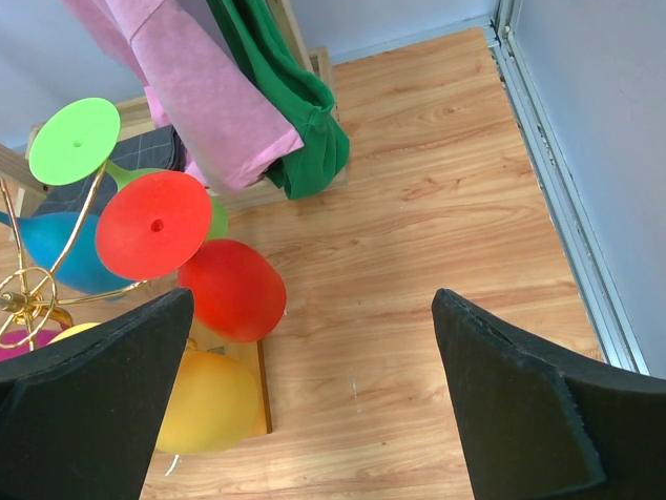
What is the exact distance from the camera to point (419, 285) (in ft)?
1.79

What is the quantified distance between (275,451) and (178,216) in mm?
380

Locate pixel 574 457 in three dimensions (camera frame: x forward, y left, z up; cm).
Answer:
(6.7, -4.0, -3.4)

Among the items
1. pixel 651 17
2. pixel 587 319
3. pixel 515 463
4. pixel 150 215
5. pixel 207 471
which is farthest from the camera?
pixel 207 471

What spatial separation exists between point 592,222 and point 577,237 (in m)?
0.04

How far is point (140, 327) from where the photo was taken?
0.11m

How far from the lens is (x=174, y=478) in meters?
0.53

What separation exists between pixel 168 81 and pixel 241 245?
0.14 metres

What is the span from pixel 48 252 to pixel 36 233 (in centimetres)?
2.2

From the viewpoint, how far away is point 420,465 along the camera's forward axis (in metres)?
0.47

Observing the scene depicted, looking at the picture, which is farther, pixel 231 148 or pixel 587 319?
pixel 587 319

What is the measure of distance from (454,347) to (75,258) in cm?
38.5

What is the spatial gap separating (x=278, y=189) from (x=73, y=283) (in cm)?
30.1

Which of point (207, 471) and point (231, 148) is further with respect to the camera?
point (207, 471)

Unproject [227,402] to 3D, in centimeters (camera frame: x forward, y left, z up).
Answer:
(32.0, 8.3, -12.0)

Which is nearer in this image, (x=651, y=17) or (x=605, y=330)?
(x=651, y=17)

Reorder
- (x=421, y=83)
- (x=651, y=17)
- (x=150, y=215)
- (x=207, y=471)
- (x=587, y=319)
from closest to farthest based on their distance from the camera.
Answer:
(x=150, y=215), (x=651, y=17), (x=587, y=319), (x=207, y=471), (x=421, y=83)

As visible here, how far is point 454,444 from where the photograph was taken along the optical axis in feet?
1.55

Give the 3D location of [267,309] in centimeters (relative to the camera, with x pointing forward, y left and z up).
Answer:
(34.5, 5.5, -5.0)

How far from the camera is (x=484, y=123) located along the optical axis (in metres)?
0.60

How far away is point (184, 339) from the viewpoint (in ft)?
0.47

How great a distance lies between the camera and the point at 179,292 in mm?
141

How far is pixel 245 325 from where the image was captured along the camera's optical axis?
337 mm
